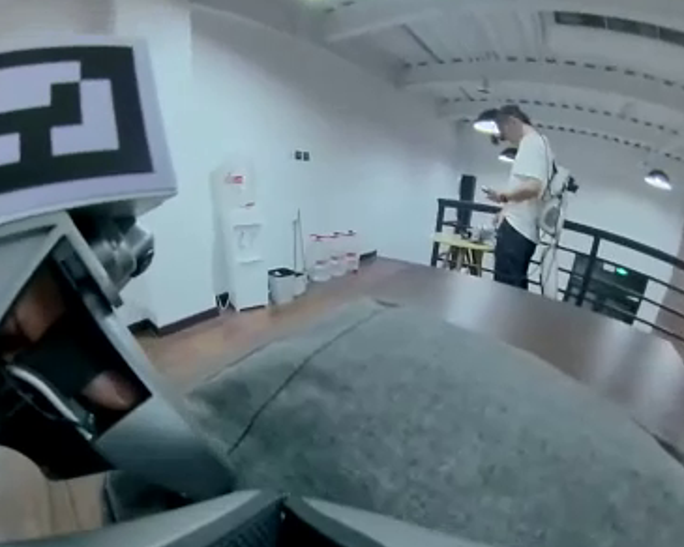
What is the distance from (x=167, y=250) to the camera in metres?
1.929

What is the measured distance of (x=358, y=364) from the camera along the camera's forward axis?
17.7 cm

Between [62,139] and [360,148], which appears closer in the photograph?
[62,139]

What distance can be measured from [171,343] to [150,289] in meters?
0.449

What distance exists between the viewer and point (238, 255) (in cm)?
236.0

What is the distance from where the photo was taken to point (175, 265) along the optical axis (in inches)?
78.46

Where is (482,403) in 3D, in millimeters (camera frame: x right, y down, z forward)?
(79, 66, 139)

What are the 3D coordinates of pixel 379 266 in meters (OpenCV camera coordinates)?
(0.502, -0.093, 3.917)

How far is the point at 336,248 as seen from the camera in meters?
3.463

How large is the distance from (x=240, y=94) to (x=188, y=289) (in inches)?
70.91

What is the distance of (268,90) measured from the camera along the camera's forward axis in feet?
8.453

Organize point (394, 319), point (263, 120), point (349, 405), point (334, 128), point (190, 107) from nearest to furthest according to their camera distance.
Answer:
point (349, 405)
point (394, 319)
point (190, 107)
point (263, 120)
point (334, 128)

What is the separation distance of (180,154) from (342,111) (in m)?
2.071

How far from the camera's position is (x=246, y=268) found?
2.427 meters

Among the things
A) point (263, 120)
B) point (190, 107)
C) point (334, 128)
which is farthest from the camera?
point (334, 128)

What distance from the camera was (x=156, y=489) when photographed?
101 millimetres

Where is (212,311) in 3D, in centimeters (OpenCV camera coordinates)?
(-113.1, 30.7, 231.0)

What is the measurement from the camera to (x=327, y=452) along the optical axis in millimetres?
116

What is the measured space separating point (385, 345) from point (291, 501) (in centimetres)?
13.7

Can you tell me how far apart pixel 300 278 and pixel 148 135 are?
2790 millimetres

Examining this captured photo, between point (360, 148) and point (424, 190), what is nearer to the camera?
point (360, 148)

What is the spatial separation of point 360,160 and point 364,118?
54.3 centimetres
